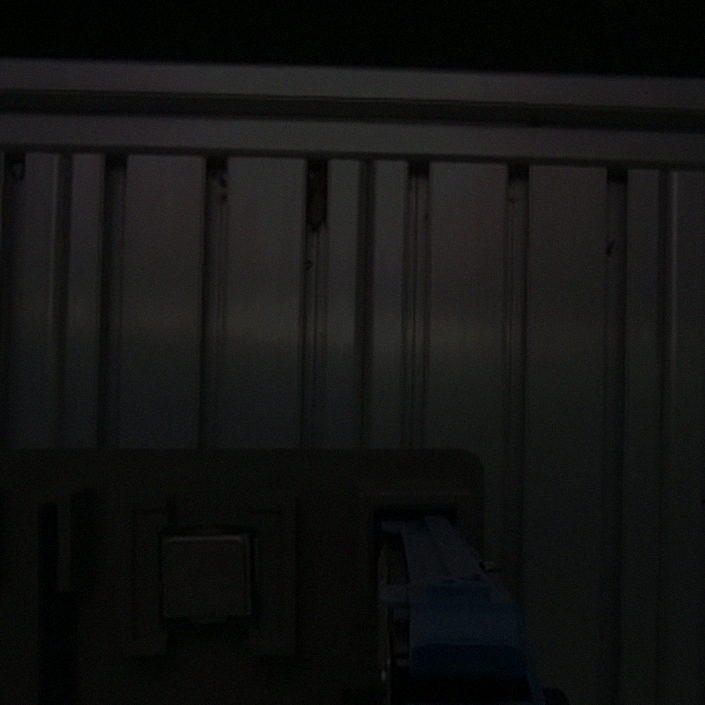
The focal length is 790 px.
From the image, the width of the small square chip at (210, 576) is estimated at 0.033 m.
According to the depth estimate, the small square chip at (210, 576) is 0.288 m from the camera.
